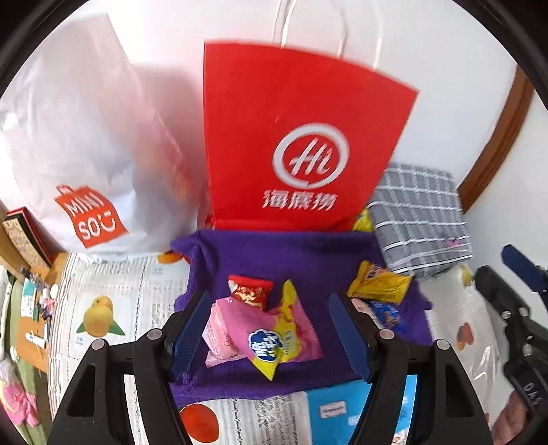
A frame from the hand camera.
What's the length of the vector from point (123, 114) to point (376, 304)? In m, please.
0.364 m.
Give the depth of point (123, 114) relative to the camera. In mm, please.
129 mm.
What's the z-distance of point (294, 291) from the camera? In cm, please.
23.4 cm.
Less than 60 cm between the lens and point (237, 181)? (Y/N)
Y.
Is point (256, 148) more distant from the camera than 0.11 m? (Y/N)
Y.
